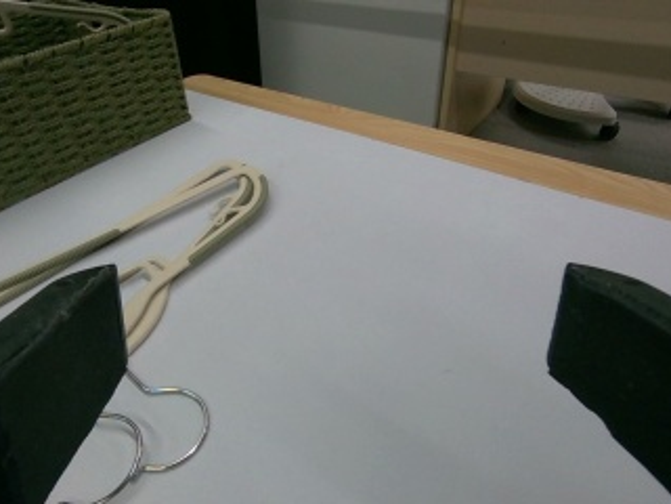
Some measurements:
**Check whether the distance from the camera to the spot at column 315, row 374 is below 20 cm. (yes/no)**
No

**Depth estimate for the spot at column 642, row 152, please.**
166.9 cm, roughly.

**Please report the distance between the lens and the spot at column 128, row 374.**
Its depth is about 26.0 cm.

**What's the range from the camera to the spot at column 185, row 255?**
Around 34.0 cm.

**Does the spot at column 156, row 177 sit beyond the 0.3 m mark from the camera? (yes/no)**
Yes

